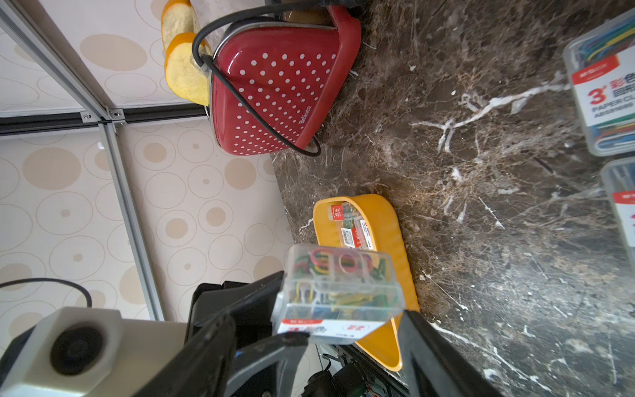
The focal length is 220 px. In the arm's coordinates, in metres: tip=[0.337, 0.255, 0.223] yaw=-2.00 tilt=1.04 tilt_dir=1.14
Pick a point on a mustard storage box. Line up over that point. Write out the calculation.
Mustard storage box: pixel (388, 220)
Spot straight below the gripper: (325, 319)
Error right in the image ≈ -0.122 m (measured in the arm's xy plane; from this camera angle, the point appears right of the landing spot)
Error up in the image ≈ -0.075 m (measured in the arm's xy plane; from this camera angle, the point appears above the landing spot)
Image right, in the arm's axes = (cos(yaw), sin(yaw)) = (cos(-2.00), sin(-2.00)) = (-0.416, -0.909)
Image up, in the arm's axes = (-sin(yaw), cos(yaw)) = (0.909, -0.416)
Move = error right * image right + error up * image up = -0.122 * (-0.416, -0.909) + (-0.075) * (0.909, -0.416) = (-0.017, 0.142) m
New position = tip + move = (0.337, 0.255) + (-0.017, 0.142) = (0.320, 0.397) m
Length of the move = sqrt((-0.017)^2 + 0.142^2) = 0.143 m
Already lined up (within 0.02 m)? 0.143 >= 0.02, so no
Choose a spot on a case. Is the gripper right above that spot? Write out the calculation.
Case: pixel (336, 292)
Spot straight below the gripper: (325, 319)
Error right in the image ≈ 0.001 m
Error up in the image ≈ 0.015 m
Image right, in the arm's axes = (cos(yaw), sin(yaw)) = (cos(-2.00), sin(-2.00)) = (-0.416, -0.909)
Image up, in the arm's axes = (-sin(yaw), cos(yaw)) = (0.909, -0.416)
Move = error right * image right + error up * image up = 0.001 * (-0.416, -0.909) + 0.015 * (0.909, -0.416) = (0.013, -0.007) m
New position = tip + move = (0.337, 0.255) + (0.013, -0.007) = (0.350, 0.248) m
Length of the move = sqrt(0.013^2 + (-0.007)^2) = 0.015 m
Lined up (within 0.02 m)? 0.015 < 0.02, so yes
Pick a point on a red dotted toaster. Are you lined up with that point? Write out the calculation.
Red dotted toaster: pixel (281, 92)
Spot straight below the gripper: (325, 319)
Error right in the image ≈ -0.264 m
Error up in the image ≈ 0.072 m
Image right, in the arm's axes = (cos(yaw), sin(yaw)) = (cos(-2.00), sin(-2.00)) = (-0.416, -0.909)
Image up, in the arm's axes = (-sin(yaw), cos(yaw)) = (0.909, -0.416)
Move = error right * image right + error up * image up = -0.264 * (-0.416, -0.909) + 0.072 * (0.909, -0.416) = (0.175, 0.210) m
New position = tip + move = (0.337, 0.255) + (0.175, 0.210) = (0.512, 0.465) m
Length of the move = sqrt(0.175^2 + 0.210^2) = 0.273 m
Lined up (within 0.02 m)? 0.273 >= 0.02, so no
